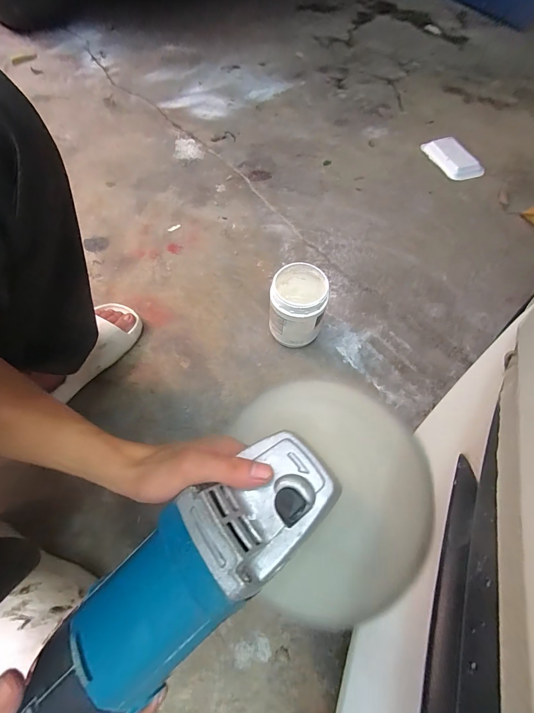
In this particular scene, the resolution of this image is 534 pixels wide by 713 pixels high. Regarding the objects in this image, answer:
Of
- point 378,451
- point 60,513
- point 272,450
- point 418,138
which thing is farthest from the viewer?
point 418,138

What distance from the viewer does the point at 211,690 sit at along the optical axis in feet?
1.274

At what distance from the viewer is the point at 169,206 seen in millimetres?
770

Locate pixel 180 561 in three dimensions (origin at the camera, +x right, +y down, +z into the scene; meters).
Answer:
(-0.059, 0.140, 0.212)

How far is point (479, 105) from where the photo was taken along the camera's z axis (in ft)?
3.540

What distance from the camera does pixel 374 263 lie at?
2.349 feet

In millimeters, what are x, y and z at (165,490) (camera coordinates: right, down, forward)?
(-76, 100, 231)

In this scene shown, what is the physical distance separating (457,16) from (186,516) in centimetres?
230.6

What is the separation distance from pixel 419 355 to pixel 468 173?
2.057 feet

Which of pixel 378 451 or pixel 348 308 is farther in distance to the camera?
pixel 348 308

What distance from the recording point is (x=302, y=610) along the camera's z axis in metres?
0.280

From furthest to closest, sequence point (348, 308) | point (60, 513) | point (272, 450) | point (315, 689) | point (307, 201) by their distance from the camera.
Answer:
point (307, 201), point (348, 308), point (60, 513), point (315, 689), point (272, 450)

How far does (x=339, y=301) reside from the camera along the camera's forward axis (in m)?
0.667

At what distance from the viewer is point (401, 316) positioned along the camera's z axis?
642 millimetres

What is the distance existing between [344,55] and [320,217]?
2.999 ft

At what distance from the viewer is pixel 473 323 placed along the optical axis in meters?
0.620

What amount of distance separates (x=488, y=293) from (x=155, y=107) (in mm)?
1054

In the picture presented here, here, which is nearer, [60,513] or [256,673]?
[256,673]

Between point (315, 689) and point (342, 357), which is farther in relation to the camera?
point (342, 357)

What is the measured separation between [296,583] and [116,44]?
1581 mm

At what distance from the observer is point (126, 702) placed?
0.210 metres

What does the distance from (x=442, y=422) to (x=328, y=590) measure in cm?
18.7

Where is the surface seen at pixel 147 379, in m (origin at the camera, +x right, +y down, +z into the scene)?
(-0.226, 0.043, 0.587)
